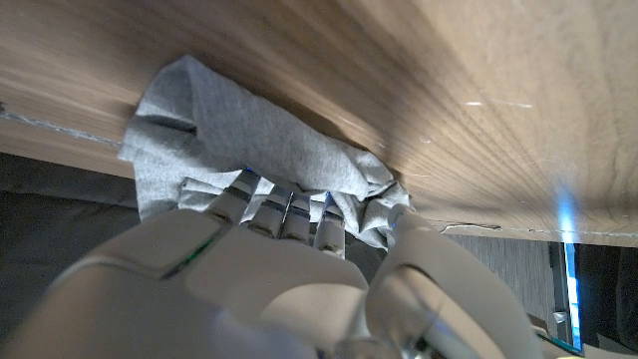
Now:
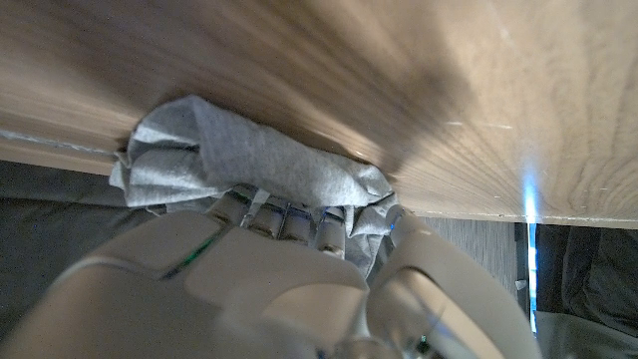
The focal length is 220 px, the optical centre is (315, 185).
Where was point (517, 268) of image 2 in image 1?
[555, 298]
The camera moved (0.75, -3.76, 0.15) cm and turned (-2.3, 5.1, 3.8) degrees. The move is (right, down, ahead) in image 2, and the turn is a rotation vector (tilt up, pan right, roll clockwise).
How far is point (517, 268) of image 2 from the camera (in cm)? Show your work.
Match in image 1: (555, 298)
Lens distortion: small, but non-square pixels can throw off triangulation
Estimated depth ≈ 152.0 cm
